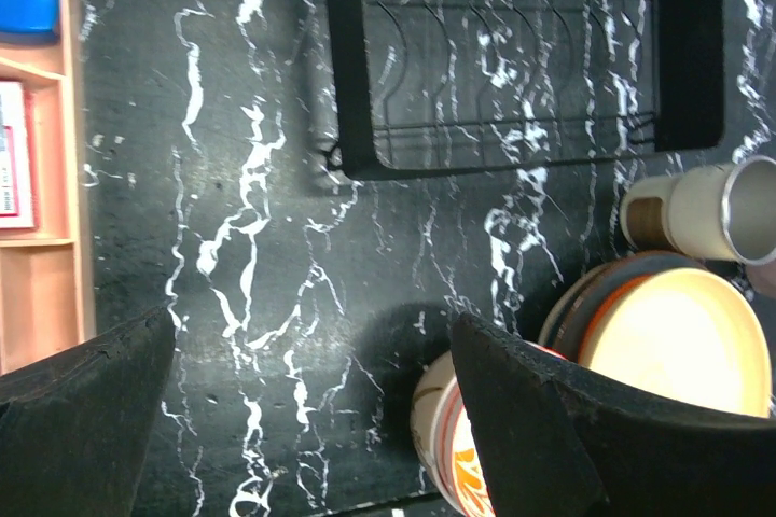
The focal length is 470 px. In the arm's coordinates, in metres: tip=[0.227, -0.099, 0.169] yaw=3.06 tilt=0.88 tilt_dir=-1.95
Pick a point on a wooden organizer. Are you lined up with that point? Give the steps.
Wooden organizer: at (43, 271)
Spot straight below the gripper: (232, 279)
Gap right in the image ≈ -0.104 m
Gap up in the image ≈ 0.008 m
Image right, in the arm's axes = (cos(yaw), sin(yaw)) = (cos(3.06), sin(3.06)) = (-0.997, 0.082)
Image up, in the arm's axes = (-sin(yaw), cos(yaw)) = (-0.082, -0.997)
Move = gap right · image right + gap up · image up = -0.104 · (-0.997, 0.082) + 0.008 · (-0.082, -0.997) = (0.103, -0.017) m
New position = tip + move = (0.227, -0.099) + (0.103, -0.017) = (0.330, -0.116) m
Length of the move = √(0.103² + (-0.017)²) = 0.104 m
Lined up (within 0.02 m)? 0.104 ≥ 0.02, so no
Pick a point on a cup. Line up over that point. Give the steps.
Cup: at (706, 214)
Spot straight below the gripper: (232, 279)
Gap right in the image ≈ 0.325 m
Gap up in the image ≈ 0.044 m
Image right, in the arm's axes = (cos(yaw), sin(yaw)) = (cos(3.06), sin(3.06)) = (-0.997, 0.082)
Image up, in the arm's axes = (-sin(yaw), cos(yaw)) = (-0.082, -0.997)
Move = gap right · image right + gap up · image up = 0.325 · (-0.997, 0.082) + 0.044 · (-0.082, -0.997) = (-0.328, -0.017) m
New position = tip + move = (0.227, -0.099) + (-0.328, -0.017) = (-0.101, -0.116) m
Length of the move = √((-0.328)² + (-0.017)²) = 0.328 m
Already lined up (within 0.02 m)? 0.328 ≥ 0.02, so no
